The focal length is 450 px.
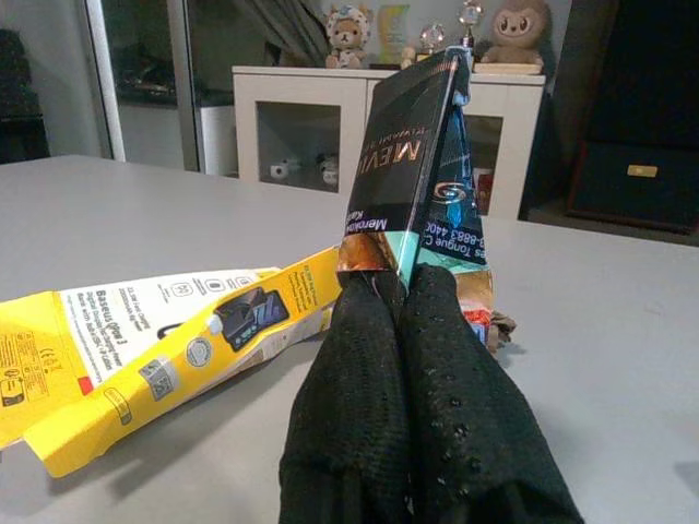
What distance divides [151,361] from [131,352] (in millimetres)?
43

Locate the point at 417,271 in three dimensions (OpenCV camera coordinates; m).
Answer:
(0.014, 0.002, 0.101)

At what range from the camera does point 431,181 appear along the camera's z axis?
10.5 cm

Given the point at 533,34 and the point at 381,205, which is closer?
the point at 381,205

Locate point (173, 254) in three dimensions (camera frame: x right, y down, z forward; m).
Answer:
(-0.179, -0.006, 0.438)

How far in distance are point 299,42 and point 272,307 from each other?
1.352m

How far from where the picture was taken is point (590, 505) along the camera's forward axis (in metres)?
0.195

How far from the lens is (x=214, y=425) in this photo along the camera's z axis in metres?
0.233

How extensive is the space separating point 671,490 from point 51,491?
0.279 m

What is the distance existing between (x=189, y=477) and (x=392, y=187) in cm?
17.2

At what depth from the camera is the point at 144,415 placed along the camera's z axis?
20.2cm

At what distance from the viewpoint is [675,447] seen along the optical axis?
0.757ft

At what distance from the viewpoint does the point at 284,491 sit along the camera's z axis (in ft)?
0.190

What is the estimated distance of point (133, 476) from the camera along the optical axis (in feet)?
0.662

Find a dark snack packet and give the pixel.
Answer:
(409, 174)

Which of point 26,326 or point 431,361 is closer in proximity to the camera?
point 431,361

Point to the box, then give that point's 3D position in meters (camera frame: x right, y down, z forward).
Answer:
[165,349], at (-0.091, 0.043, 0.214)

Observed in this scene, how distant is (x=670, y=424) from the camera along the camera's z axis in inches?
9.69

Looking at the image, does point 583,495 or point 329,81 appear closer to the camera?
point 583,495
